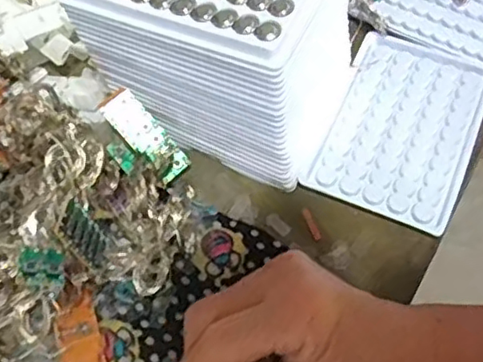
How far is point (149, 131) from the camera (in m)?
0.38
